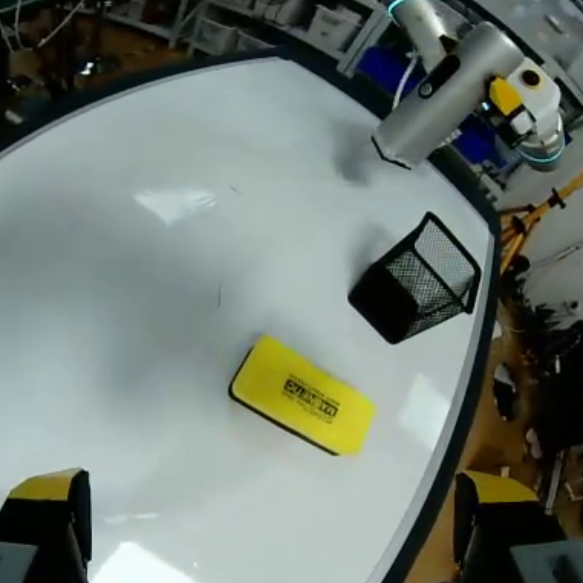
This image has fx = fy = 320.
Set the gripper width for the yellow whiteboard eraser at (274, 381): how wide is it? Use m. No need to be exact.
0.05

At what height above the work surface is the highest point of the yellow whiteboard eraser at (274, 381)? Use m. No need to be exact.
0.03

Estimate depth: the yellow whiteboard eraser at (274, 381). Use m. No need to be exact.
0.22

